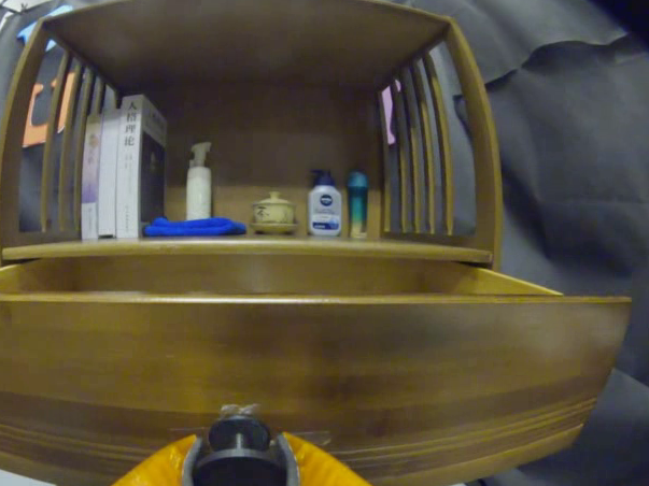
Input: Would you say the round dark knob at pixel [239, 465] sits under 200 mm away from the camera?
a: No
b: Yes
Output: b
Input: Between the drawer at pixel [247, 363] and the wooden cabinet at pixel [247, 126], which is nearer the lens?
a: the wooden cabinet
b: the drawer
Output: b
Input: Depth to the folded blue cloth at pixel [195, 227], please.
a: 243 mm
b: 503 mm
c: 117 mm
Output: b
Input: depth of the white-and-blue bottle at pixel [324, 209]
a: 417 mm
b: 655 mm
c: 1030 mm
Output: b
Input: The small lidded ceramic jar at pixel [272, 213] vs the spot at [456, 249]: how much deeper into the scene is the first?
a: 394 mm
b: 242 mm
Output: b
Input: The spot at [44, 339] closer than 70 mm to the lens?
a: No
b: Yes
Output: a
